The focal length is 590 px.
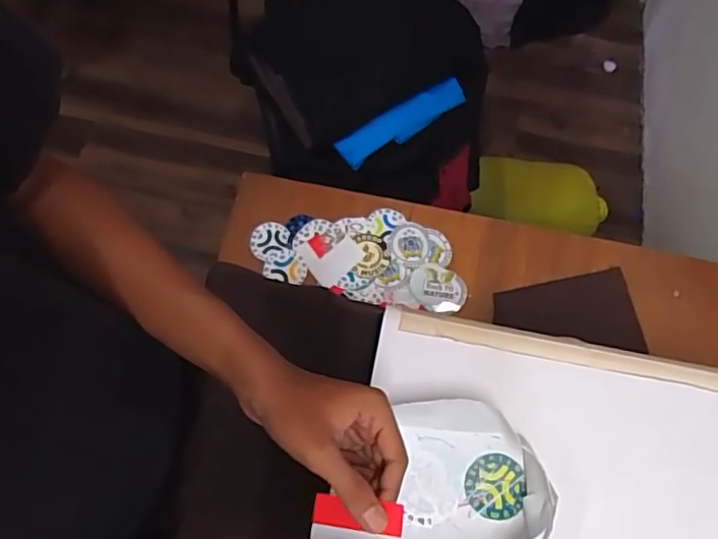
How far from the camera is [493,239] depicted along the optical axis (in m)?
0.812

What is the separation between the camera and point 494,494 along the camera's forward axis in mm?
551

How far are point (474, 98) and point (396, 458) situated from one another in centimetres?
78.0

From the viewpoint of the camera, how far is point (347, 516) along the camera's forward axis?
1.345 ft

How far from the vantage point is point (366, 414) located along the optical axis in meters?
0.423

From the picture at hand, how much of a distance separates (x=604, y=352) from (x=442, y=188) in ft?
1.575

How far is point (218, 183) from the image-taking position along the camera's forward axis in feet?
5.639

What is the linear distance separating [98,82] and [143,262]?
1.557 metres

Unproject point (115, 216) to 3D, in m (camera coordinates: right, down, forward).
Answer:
(-0.181, -0.040, 0.439)

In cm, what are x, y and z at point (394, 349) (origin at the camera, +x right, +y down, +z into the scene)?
(3.5, 8.1, 59.7)

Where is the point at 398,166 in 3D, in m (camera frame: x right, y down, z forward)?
(0.067, -0.176, 1.008)

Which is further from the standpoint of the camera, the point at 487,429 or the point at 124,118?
the point at 124,118

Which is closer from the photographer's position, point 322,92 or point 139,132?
point 322,92

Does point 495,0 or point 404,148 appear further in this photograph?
point 495,0

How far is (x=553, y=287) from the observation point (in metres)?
0.793

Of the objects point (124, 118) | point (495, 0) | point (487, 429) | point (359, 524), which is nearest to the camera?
point (359, 524)

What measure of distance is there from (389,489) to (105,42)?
71.69 inches

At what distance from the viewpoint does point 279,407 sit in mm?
406

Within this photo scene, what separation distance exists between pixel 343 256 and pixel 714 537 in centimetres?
50.4

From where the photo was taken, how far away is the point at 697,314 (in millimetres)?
801

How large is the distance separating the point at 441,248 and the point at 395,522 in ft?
1.543

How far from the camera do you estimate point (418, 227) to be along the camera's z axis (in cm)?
81.6

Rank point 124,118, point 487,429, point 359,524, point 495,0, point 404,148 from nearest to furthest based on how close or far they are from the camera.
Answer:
point 359,524 → point 487,429 → point 404,148 → point 124,118 → point 495,0
